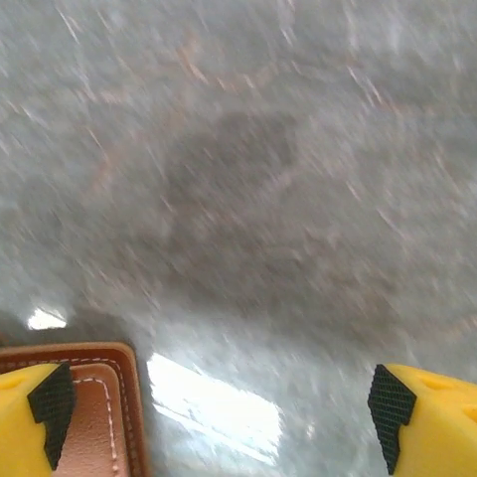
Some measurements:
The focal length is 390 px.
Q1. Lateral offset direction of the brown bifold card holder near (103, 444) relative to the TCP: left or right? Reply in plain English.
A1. The side of the gripper that the brown bifold card holder near (103, 444) is on is the left.

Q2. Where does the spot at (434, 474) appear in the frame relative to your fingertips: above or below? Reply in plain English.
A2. The spot at (434, 474) appears below the fingertips in the frame.

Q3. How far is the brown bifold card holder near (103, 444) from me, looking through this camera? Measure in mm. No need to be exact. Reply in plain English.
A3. From the lens, the brown bifold card holder near (103, 444) is about 99 millimeters away.

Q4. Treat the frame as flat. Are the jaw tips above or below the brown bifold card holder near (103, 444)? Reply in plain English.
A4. In the frame, the jaw tips are above the brown bifold card holder near (103, 444).

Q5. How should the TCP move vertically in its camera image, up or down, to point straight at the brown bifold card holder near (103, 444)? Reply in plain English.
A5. In the camera picture, the vertical way to aim at the brown bifold card holder near (103, 444) is down.

